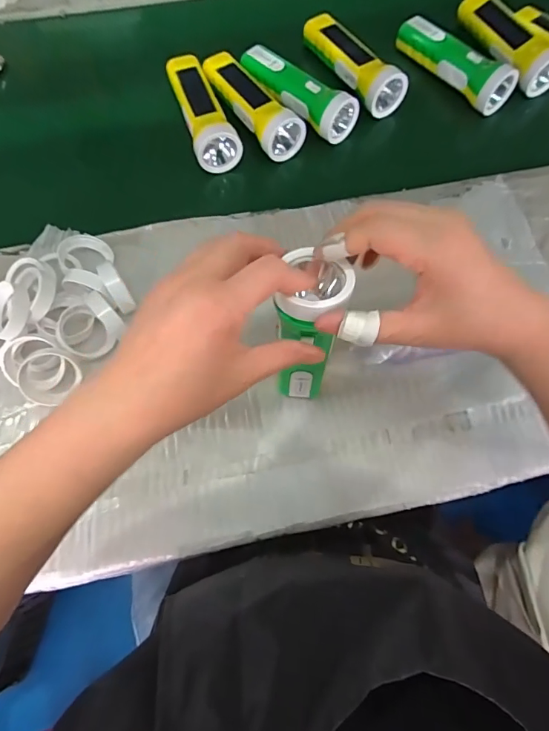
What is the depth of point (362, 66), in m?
0.524
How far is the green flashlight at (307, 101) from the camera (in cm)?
52.6
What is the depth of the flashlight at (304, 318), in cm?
34.7
